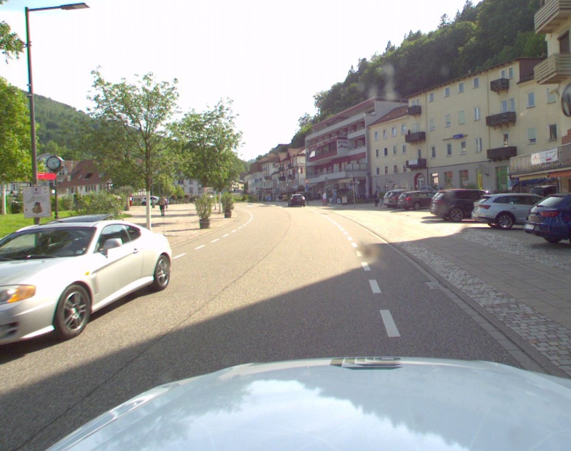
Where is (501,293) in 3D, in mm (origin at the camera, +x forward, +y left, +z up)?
(6083, -3250, -1023)

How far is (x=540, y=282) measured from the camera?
6.60 metres

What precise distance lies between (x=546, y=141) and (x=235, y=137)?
30652 millimetres

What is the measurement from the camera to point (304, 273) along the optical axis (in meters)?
8.71

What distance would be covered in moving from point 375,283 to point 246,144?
24.3 meters

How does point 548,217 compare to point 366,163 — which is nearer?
point 548,217

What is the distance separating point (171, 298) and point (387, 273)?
3932 millimetres

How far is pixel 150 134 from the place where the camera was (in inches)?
705

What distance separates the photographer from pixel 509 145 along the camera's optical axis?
4266 cm

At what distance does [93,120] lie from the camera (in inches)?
708

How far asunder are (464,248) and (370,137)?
60102 mm

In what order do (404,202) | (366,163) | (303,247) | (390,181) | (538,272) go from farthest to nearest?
(366,163) > (390,181) > (404,202) > (303,247) > (538,272)

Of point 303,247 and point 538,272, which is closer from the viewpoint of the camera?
point 538,272

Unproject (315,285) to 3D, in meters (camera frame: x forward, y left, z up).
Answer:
(7.55, -0.57, -1.02)

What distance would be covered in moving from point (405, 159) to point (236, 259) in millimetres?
53330

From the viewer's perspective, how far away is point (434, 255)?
10256 millimetres

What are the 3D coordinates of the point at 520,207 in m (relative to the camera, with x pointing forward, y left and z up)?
(15.87, -9.37, 0.66)

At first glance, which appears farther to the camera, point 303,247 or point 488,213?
point 488,213

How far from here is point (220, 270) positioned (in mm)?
9840

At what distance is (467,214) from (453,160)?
108ft

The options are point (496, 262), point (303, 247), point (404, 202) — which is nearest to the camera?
point (496, 262)

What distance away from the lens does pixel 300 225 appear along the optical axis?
2324 cm

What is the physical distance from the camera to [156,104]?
1714 centimetres
